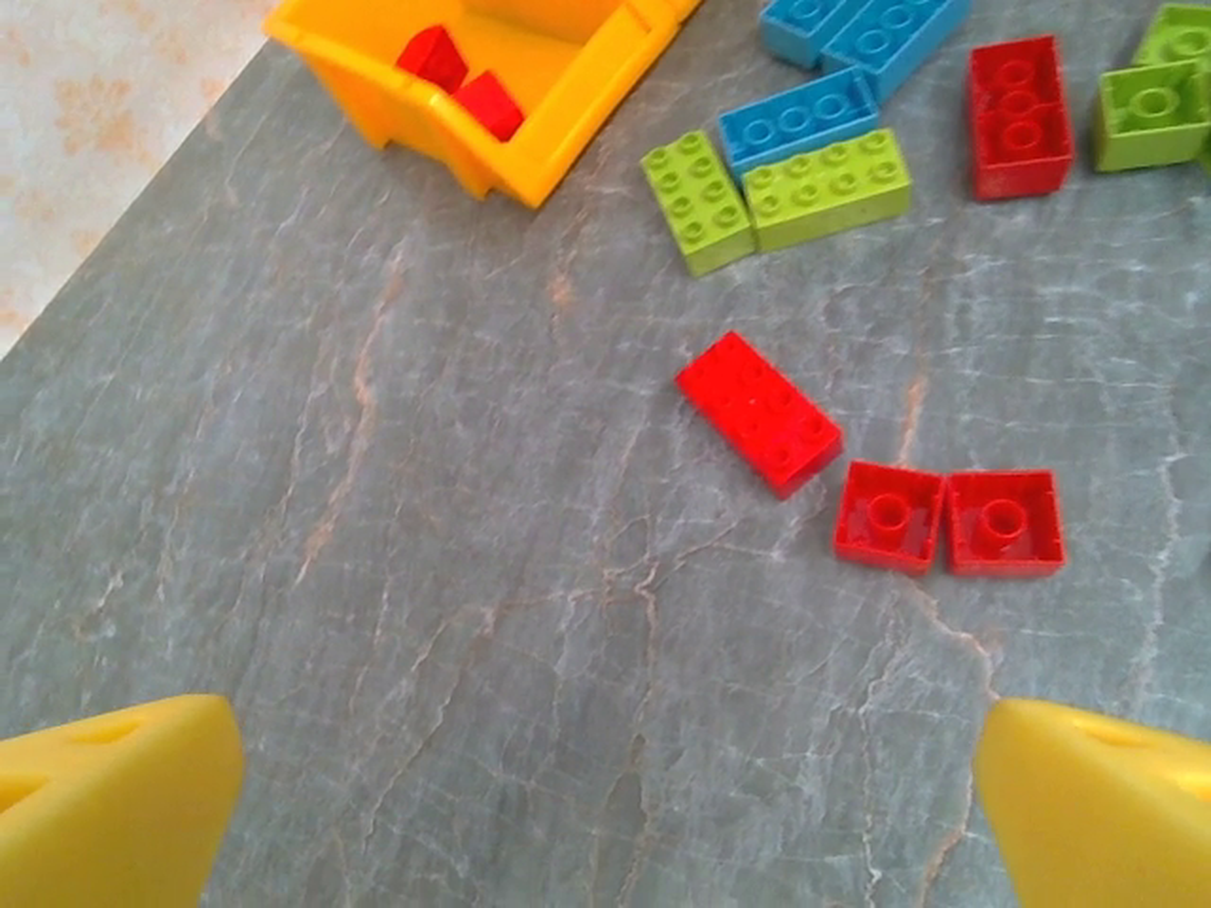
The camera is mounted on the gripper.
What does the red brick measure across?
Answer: 3.3 cm.
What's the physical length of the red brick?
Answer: 6.5 cm.
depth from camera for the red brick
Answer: 28.5 cm.
